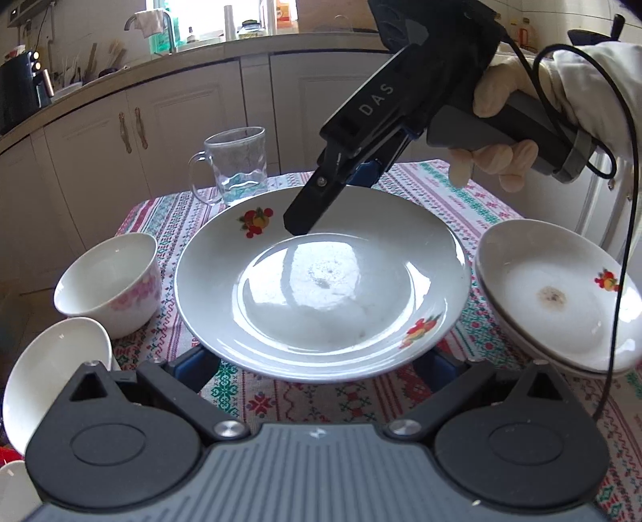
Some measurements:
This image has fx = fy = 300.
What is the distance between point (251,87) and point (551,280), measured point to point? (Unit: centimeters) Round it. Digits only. 87
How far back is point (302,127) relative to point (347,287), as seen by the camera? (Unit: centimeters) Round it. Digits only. 68
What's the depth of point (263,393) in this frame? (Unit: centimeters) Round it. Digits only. 17
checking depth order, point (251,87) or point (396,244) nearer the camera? point (396,244)
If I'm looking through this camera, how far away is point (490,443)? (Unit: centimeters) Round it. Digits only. 5
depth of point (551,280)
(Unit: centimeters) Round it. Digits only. 22
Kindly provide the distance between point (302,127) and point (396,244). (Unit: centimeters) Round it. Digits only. 79
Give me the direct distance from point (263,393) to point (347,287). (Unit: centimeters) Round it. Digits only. 9
